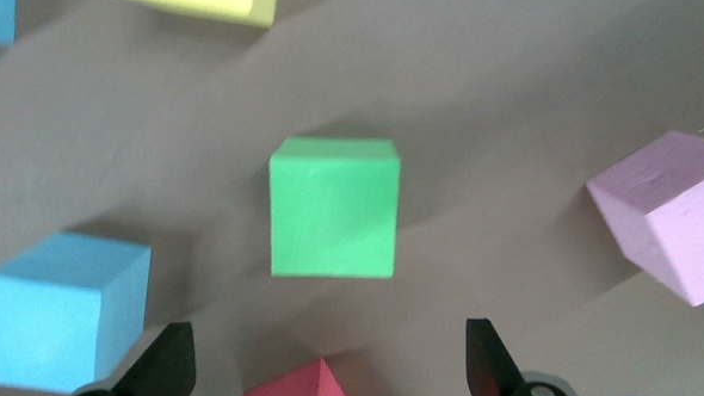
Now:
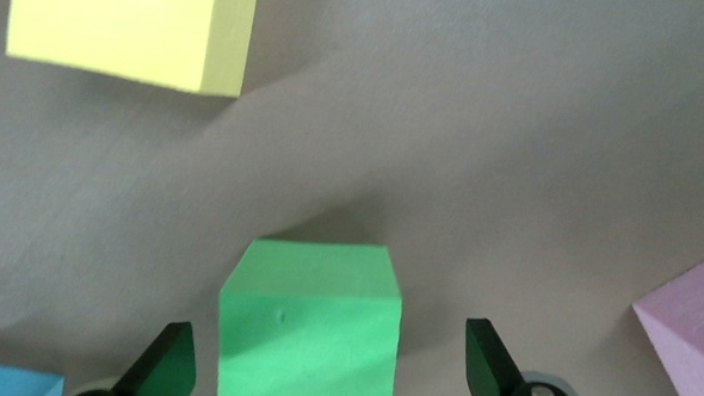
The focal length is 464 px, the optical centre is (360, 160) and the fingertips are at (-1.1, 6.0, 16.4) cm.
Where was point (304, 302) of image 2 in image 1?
[329, 164]
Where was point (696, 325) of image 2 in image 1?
[628, 187]
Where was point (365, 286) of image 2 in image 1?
[373, 153]
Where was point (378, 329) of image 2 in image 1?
[383, 182]
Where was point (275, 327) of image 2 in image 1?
[309, 183]
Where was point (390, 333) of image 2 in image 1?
[392, 184]
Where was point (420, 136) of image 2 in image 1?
[414, 52]
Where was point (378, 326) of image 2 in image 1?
[382, 179]
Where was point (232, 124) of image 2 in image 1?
[267, 48]
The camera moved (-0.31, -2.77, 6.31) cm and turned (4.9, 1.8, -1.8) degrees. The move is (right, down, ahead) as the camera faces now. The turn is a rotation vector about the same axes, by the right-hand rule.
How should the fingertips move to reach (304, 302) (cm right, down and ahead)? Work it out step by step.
Match in image 1: (329, 164)
Lens distortion: small
With the camera's turn undone = (329, 164) rotated by (-4.9, -1.8, 1.8) degrees = (313, 203)
Disparity in y = 203 - 302 = -99 px
Pixels from centre = 203 - 160 = 43 px
Depth = (focal length * move down - pixels from centre * move ahead) / disparity = (464 * (-2.77) - 43 * 6.31) / (-99) = (-1285.28 - 271.33) / (-99) = -1556.61 / (-99) = 15.7 cm
Right of the camera = (x - centre x) * depth / focal length = (304 - 360) * 15.7 / 464 = -1.9 cm
Down from the camera = (y - centre y) * depth / focal length = (302 - 160) * 15.7 / 464 = 4.8 cm
Offset = (right, down, depth) - fingertips = (-1.9, 4.8, 15.7) - (-1.1, 6.0, 16.4) = (-0.8, -1.2, -0.7) cm
Between the fingers? maybe
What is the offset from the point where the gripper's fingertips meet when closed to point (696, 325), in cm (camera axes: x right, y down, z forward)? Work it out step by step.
Match in image 1: (628, 187)
Lens distortion: small
With the camera's turn undone = (628, 187) rotated by (-4.9, -1.8, 1.8) degrees = (610, 234)
Disparity in y = 234 - 325 = -91 px
Pixels from centre = 234 - 160 = 74 px
Depth = (focal length * move down - pixels from centre * move ahead) / disparity = (464 * (-2.77) - 74 * 6.31) / (-91) = (-1285.28 - 466.94) / (-91) = -1752.22 / (-91) = 19.3 cm
Right of the camera ≈ 14.2 cm
Down from the camera ≈ 7.0 cm
Offset = (right, down, depth) - fingertips = (14.2, 7.0, 19.3) - (-1.1, 6.0, 16.4) = (15.3, 1.0, 2.9) cm
Between the fingers? no
